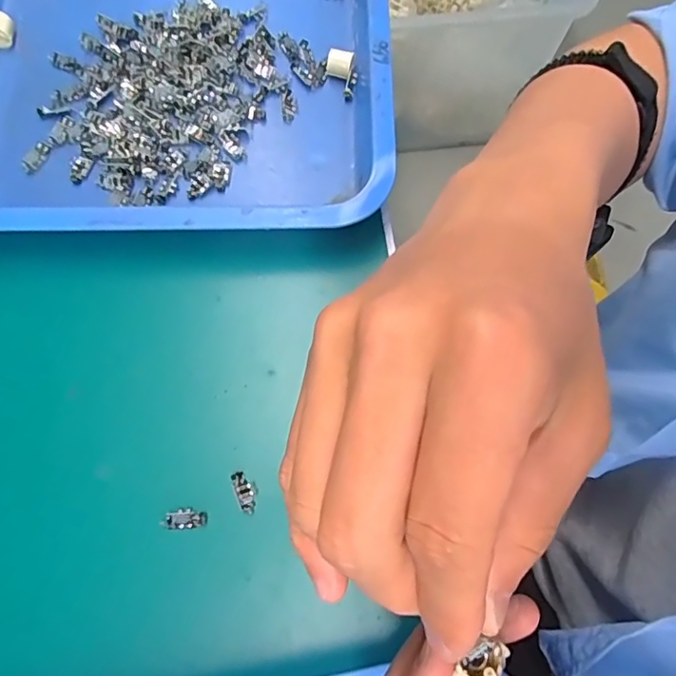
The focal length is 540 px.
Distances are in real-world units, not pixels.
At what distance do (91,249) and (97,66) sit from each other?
16.3 cm

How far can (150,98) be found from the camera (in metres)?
0.421

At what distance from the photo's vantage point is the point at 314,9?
47.3 centimetres

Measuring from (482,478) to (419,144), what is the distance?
127.5 centimetres

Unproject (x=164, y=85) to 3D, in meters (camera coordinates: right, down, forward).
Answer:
(-0.131, -0.193, 0.423)

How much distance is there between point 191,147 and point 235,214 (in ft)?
0.287

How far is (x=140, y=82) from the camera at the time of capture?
42.6 centimetres

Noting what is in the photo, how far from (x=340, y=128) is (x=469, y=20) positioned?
0.664m

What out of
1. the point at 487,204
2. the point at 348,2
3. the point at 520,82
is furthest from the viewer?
the point at 520,82

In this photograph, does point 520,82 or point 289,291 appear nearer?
point 289,291

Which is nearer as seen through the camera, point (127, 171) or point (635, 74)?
point (635, 74)

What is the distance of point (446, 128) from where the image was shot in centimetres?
123.7

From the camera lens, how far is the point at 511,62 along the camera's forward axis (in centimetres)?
103.7

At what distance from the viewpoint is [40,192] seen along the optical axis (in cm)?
41.0

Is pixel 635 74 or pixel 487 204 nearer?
pixel 487 204

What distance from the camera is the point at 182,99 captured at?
0.422 meters

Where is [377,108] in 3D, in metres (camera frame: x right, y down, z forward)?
(0.030, -0.164, 0.388)

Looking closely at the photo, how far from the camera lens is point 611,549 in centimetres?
34.0

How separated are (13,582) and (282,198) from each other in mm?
306

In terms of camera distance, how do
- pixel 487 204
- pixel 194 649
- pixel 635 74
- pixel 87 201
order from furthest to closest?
pixel 87 201
pixel 194 649
pixel 635 74
pixel 487 204

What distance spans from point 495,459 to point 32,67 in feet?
1.615

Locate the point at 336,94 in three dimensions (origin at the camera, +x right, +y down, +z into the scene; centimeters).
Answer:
(0.0, -19.5, 43.6)

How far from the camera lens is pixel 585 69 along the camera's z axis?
0.258 m
